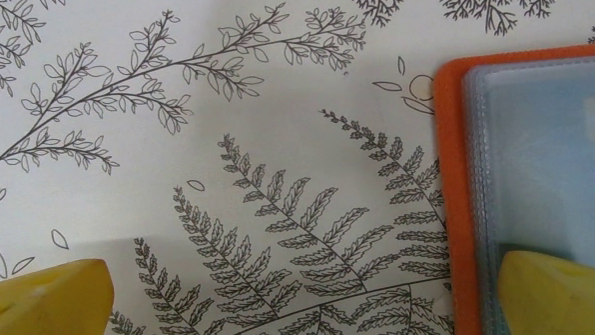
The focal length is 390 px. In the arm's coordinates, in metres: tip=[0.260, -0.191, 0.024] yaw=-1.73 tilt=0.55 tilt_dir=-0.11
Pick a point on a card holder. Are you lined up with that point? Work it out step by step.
Card holder: at (533, 172)
Going straight down, the gripper lands at: (305, 263)
Error right in the image ≈ 0.056 m
Error up in the image ≈ 0.023 m
Image right, in the arm's axes = (cos(yaw), sin(yaw)) = (cos(-1.73), sin(-1.73)) = (-0.159, -0.987)
Image up, in the arm's axes = (-sin(yaw), cos(yaw)) = (0.987, -0.159)
Move = error right × image right + error up × image up = 0.056 × (-0.159, -0.987) + 0.023 × (0.987, -0.159) = (0.014, -0.059) m
New position = tip + move = (0.260, -0.191) + (0.014, -0.059) = (0.274, -0.250) m
Distance to move = √(0.014² + (-0.059)²) = 0.061 m
Lined up (within 0.02 m)? 0.061 ≥ 0.02, so no
